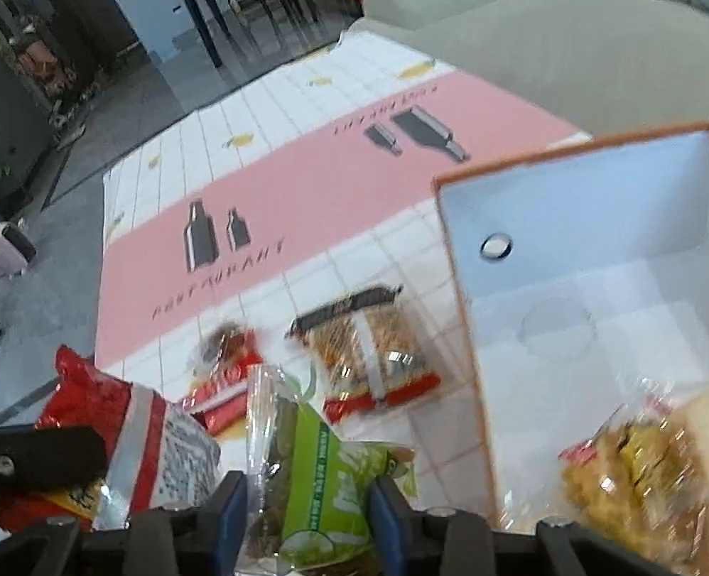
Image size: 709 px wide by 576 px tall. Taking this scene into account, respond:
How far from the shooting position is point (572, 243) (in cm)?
36.6

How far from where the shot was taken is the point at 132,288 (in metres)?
0.617

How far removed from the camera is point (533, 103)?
606 mm

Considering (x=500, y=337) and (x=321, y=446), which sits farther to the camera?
(x=500, y=337)

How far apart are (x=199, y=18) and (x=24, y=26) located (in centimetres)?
289.4

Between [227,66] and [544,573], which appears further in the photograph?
[227,66]

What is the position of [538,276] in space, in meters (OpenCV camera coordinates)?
(0.139, -0.011, 0.386)

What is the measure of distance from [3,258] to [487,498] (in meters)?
2.223

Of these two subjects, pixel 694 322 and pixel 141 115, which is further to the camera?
pixel 141 115

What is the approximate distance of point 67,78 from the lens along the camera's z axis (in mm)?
4448

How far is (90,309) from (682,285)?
5.014 ft

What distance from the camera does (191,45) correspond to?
4.157 m

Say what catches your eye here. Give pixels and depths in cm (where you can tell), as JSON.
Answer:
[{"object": "orange box", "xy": [477, 334]}, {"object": "green packet", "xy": [320, 492], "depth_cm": 12.5}]

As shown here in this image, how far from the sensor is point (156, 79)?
12.127ft

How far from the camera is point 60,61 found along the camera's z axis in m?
4.476

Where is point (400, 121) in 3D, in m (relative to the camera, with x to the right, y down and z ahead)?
(0.061, -0.218, 0.672)

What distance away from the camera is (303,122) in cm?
78.6

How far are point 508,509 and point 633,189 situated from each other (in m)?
0.230
